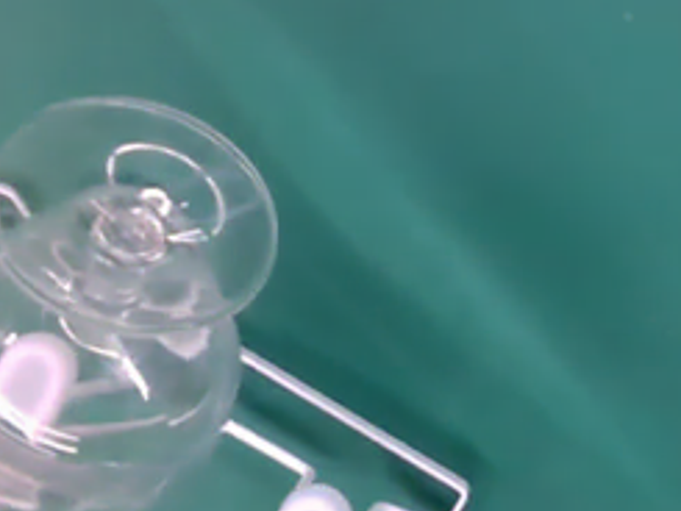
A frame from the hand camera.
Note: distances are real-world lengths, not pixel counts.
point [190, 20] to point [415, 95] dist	9.0 cm.
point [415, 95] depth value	48.3 cm.
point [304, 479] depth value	47.6 cm.
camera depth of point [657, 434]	46.6 cm.
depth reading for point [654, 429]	46.7 cm.
